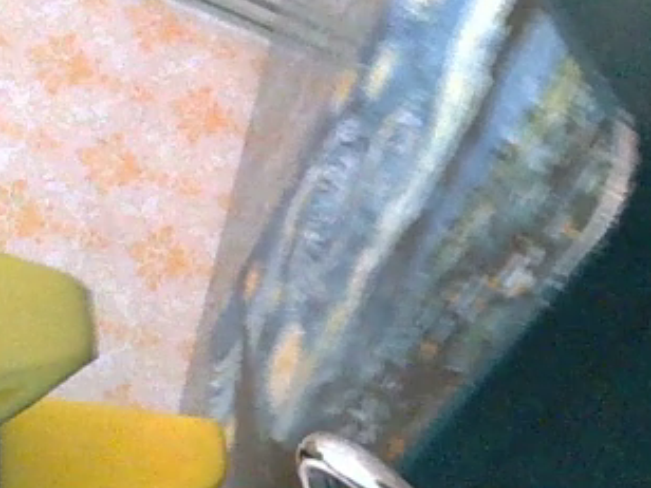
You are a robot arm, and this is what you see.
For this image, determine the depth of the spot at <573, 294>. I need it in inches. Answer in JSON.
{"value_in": 4.5}
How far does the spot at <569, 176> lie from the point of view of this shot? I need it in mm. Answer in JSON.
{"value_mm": 117}
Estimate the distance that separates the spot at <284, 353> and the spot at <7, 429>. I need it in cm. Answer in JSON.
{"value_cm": 7.0}
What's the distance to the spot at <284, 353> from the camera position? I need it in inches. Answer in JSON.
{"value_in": 8.4}
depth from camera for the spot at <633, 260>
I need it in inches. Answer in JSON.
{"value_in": 4.3}
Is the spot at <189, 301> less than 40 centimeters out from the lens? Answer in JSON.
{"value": false}
